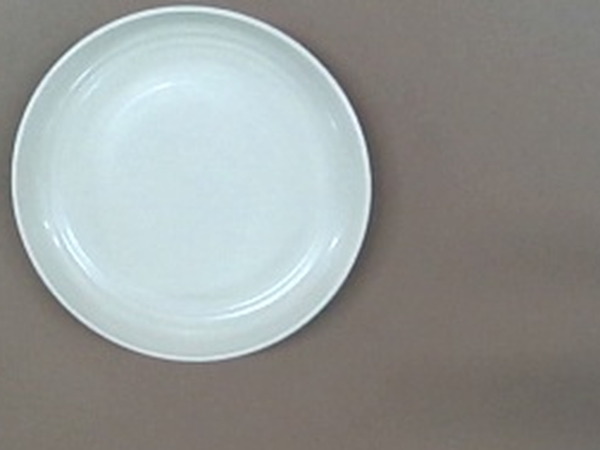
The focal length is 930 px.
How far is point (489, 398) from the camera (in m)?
0.558
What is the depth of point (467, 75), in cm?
51.4
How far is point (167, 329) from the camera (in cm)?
54.2
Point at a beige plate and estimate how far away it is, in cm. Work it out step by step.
Location: (194, 182)
Endpoints: (10, 183), (372, 183)
Size in pixels = 372 - 10 = 362 px
Actual size ≈ 20.0 cm
Depth = focal length × actual size / size in pixels = 930 × 20.0 / 362 = 51.4 cm
